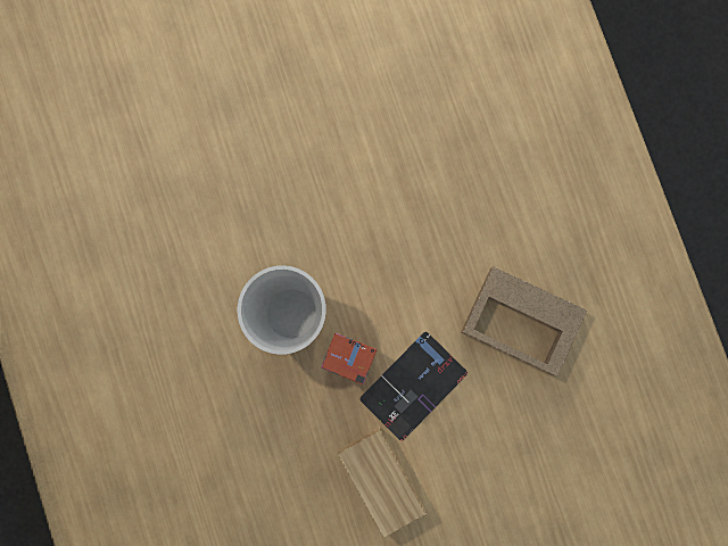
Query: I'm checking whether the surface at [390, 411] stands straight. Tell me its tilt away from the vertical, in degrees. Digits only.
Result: 90
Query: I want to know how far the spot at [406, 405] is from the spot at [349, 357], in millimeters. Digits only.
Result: 117
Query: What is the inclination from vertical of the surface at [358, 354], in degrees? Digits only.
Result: 90
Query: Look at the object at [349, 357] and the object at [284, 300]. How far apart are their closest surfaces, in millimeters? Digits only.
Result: 12
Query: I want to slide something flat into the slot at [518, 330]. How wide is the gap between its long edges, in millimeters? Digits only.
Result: 32
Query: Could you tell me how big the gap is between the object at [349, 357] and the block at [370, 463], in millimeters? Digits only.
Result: 43
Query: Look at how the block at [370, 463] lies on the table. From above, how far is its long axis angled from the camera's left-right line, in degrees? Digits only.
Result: 61
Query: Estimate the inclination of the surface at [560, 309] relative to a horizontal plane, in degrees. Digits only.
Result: 0
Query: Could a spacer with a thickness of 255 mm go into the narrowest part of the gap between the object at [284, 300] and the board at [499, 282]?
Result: no
